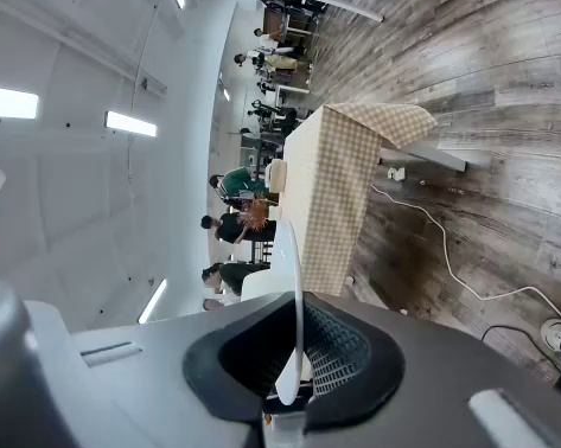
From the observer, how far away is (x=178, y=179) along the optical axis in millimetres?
3721

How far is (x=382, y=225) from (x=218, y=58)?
457.1 cm

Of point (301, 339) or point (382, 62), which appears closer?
point (301, 339)

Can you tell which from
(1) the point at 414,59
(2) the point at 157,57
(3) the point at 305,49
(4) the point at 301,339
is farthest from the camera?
(3) the point at 305,49

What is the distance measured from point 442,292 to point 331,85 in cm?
273.2

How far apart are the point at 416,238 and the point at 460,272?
0.318 m

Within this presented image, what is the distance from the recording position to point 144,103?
8.691ft

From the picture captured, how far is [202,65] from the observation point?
9.580 ft

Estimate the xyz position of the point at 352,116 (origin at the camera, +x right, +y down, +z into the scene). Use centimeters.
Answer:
(19.1, -28.5, 40.0)

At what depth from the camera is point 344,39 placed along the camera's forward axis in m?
1.561

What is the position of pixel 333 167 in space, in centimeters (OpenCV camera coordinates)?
(14.9, -15.7, 46.7)

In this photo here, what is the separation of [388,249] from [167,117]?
4596 millimetres

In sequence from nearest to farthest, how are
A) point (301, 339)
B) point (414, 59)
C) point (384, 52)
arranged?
point (301, 339), point (414, 59), point (384, 52)

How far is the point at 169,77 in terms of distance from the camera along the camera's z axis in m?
2.890

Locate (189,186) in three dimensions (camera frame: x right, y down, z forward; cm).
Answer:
(-208.2, -80.1, 381.9)

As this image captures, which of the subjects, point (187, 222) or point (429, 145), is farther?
point (187, 222)

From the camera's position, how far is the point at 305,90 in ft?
10.030

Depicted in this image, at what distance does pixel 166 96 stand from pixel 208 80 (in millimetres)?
999

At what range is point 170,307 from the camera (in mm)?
3776

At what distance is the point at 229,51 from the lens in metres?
3.524

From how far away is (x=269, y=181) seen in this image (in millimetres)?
1036

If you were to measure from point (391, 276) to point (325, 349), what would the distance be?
124.2cm

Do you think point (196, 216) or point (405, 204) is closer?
point (405, 204)
